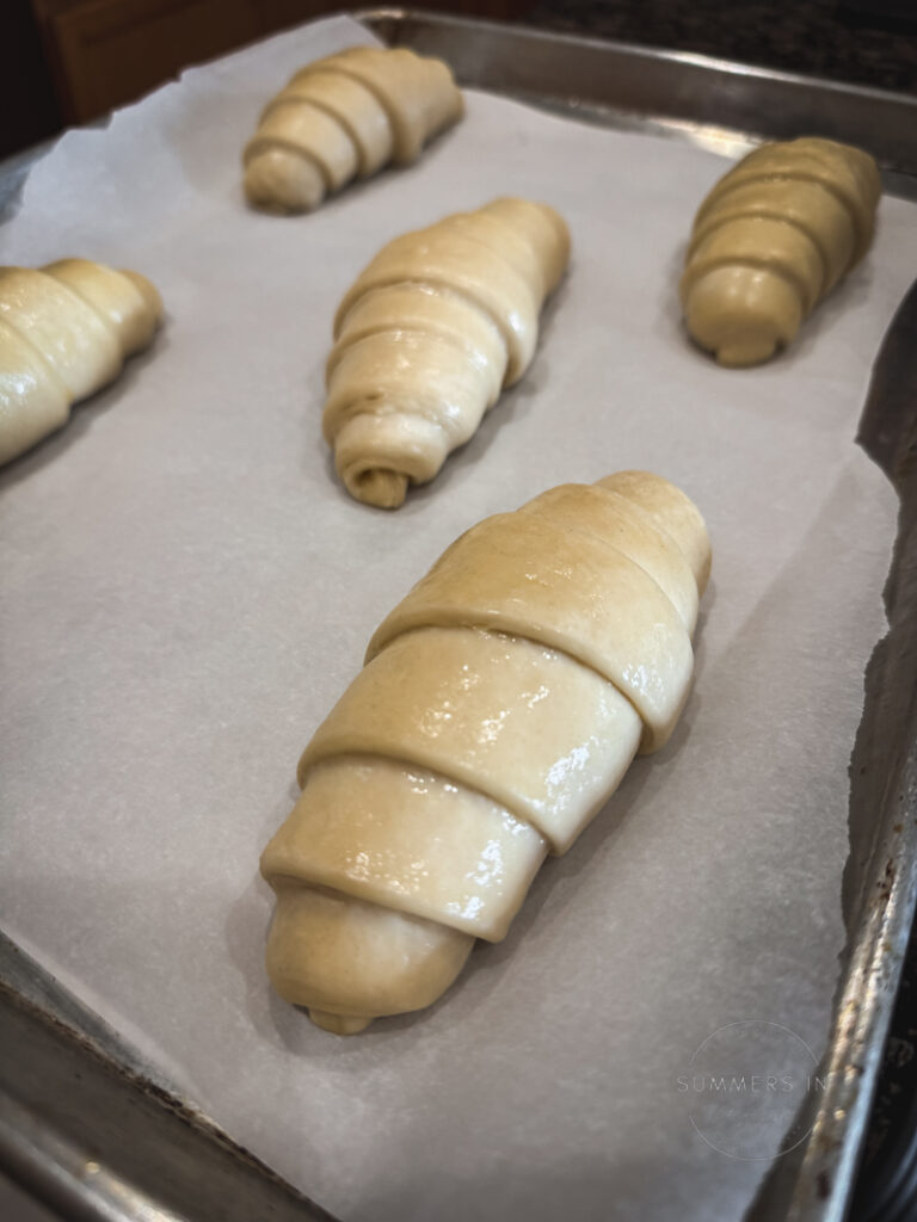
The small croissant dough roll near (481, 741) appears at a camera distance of 23cm.
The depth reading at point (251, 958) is 24cm.
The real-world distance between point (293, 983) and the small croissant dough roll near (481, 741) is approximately 5cm.
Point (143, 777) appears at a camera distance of 27cm.
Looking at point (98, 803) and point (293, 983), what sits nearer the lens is point (293, 983).
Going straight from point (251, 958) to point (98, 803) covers 5cm.
